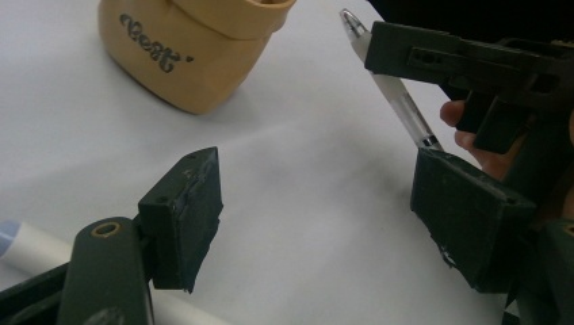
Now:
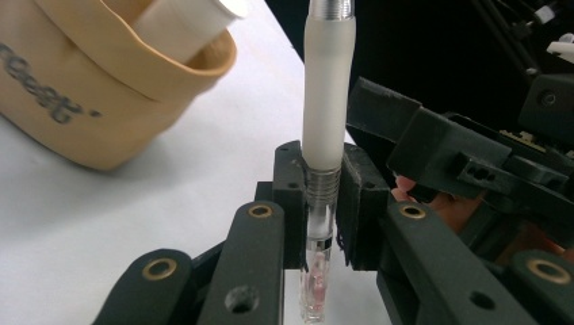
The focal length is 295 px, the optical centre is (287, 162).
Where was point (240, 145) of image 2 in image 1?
[315, 95]
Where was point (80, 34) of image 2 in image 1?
out of view
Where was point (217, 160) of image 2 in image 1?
[294, 108]
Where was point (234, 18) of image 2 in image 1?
out of view
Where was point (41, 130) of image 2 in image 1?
[155, 82]
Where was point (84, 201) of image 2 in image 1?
[190, 138]
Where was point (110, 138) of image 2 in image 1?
[203, 81]
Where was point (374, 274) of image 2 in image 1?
hidden
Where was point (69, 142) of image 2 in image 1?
[175, 89]
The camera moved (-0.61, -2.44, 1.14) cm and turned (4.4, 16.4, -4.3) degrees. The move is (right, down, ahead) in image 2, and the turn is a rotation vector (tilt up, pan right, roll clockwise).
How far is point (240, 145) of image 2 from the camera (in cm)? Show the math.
Same point in image 1: (315, 95)
Lens distortion: small
With the camera's turn undone = (315, 95) rotated by (-4.4, -16.4, 4.3) degrees = (234, 117)
Parallax in y = 117 - 145 = -28 px
Pixels from centre = 117 - 162 = -45 px
Depth = (focal length × move down - pixels from centre × move ahead) / parallax = (295 × (-2.44) - (-45) × 1.14) / (-28) = (-719.8 - (-51.3)) / (-28) = -668.5 / (-28) = 23.9 cm
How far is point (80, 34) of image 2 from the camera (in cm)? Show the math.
Same point in image 1: out of view, so can't triangulate
Depth ≈ 9.3 cm
